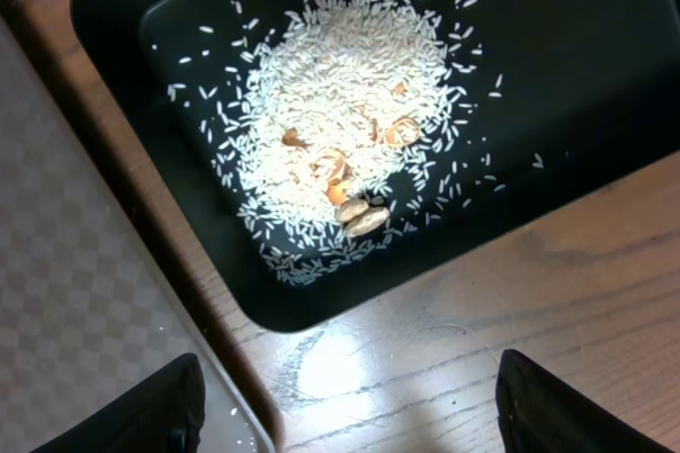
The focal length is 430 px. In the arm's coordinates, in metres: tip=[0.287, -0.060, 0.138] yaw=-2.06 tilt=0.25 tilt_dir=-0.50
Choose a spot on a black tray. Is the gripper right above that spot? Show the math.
Black tray: pixel (632, 72)
Spot straight below the gripper: (342, 248)
Error right in the picture ≈ 0.150 m
Error up in the picture ≈ 0.095 m
Picture right, in the arm's axes = (cos(yaw), sin(yaw)) = (cos(-2.06), sin(-2.06)) = (-0.470, -0.883)
Picture up, in the arm's axes = (-sin(yaw), cos(yaw)) = (0.883, -0.470)
Move = error right * picture right + error up * picture up = 0.150 * (-0.470, -0.883) + 0.095 * (0.883, -0.470) = (0.013, -0.177) m
Goal = tip + move = (0.287, -0.060) + (0.013, -0.177) = (0.300, -0.237) m
Length of the move = sqrt(0.013^2 + (-0.177)^2) = 0.177 m
Lined up (within 0.02 m)? 0.177 >= 0.02, so no
